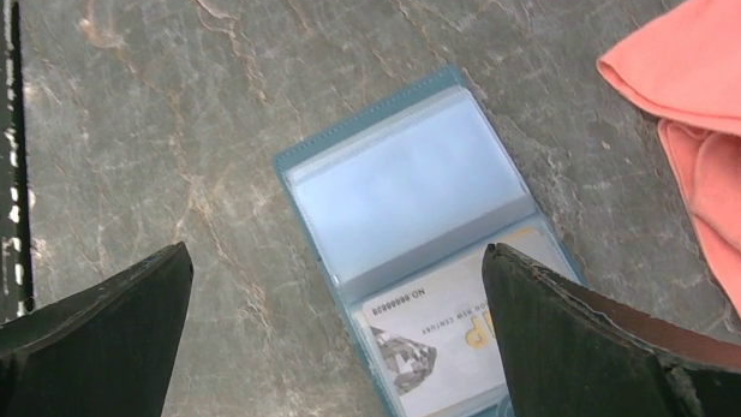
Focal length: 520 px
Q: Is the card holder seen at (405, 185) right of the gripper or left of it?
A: right
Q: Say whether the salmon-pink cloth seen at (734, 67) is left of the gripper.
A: no
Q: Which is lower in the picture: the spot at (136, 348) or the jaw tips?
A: the spot at (136, 348)
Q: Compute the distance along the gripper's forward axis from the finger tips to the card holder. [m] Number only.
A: 0.072
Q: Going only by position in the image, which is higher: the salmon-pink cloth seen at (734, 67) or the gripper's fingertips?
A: the salmon-pink cloth seen at (734, 67)
